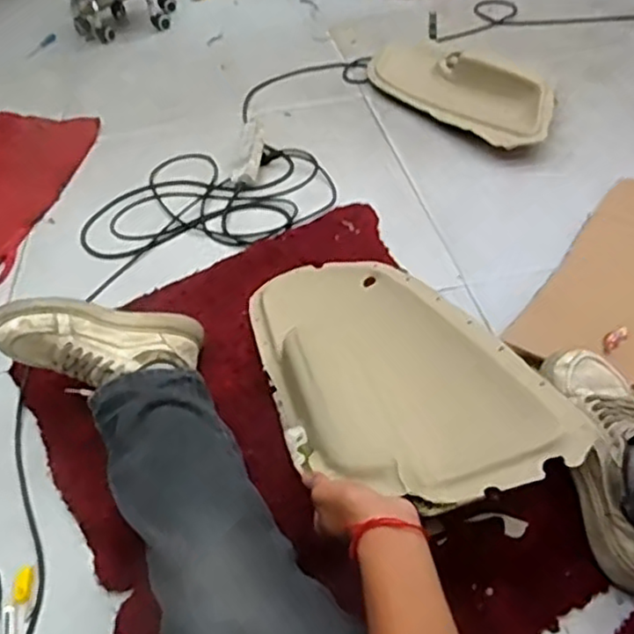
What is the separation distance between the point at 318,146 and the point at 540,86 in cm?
49.9

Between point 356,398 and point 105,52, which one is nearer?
point 356,398

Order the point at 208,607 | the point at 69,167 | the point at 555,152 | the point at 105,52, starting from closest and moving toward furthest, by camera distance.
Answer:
the point at 208,607 < the point at 555,152 < the point at 69,167 < the point at 105,52

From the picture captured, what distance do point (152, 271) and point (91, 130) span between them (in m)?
0.625

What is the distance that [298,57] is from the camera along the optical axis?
6.108 feet

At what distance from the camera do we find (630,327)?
3.327 ft

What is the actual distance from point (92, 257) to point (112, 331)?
398 millimetres

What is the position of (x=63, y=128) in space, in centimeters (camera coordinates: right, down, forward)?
(-61.1, -45.4, 161.6)

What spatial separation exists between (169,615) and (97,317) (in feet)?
1.557

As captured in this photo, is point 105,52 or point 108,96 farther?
point 105,52

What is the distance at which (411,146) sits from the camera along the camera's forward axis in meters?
1.410

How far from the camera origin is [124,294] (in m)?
1.157

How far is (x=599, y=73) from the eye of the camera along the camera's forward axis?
151.8 centimetres

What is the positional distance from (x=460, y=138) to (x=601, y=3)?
30.33 inches

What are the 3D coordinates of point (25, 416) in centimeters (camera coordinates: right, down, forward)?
(-42.4, 14.5, 97.9)

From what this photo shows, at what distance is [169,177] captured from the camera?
1435 mm

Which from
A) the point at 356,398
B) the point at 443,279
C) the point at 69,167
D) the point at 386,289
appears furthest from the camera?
the point at 69,167

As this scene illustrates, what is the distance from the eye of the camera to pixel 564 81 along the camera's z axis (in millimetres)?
1538

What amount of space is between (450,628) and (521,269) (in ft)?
2.610

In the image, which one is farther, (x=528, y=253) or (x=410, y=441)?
(x=528, y=253)

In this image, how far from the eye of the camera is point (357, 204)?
4.198 feet

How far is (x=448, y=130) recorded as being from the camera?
1.423 metres

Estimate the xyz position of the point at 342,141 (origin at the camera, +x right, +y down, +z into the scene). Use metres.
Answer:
(0.057, -0.394, 1.494)
